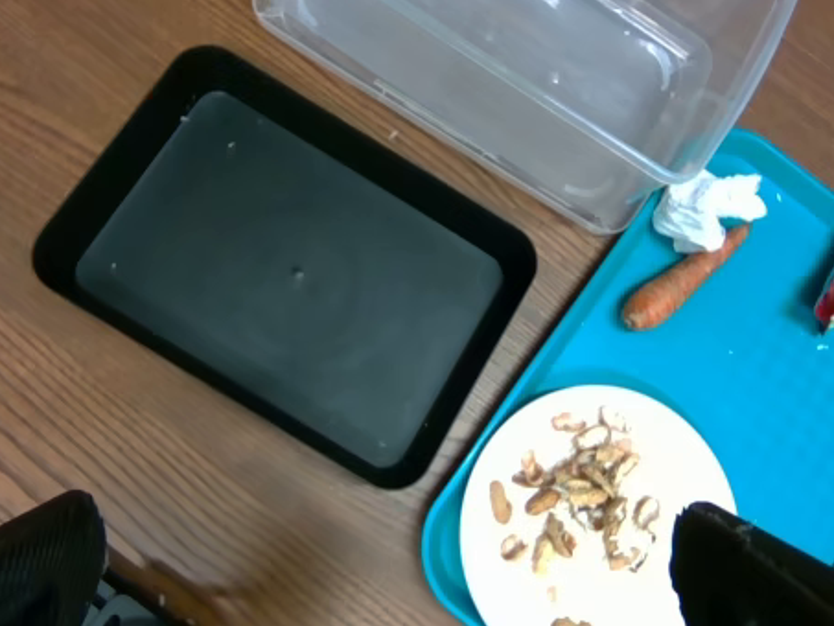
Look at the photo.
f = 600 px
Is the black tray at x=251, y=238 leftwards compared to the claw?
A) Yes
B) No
A)
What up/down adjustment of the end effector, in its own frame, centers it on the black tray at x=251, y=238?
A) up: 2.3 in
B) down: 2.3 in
B)
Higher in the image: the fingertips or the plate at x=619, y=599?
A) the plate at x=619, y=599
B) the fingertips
B)
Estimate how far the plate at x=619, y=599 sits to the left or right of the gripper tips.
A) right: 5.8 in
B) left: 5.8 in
A)
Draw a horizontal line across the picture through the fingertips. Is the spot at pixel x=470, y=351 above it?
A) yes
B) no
A)
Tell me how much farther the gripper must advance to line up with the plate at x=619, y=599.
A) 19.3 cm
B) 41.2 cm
A)
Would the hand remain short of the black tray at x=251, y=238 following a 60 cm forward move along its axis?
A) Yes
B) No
B)
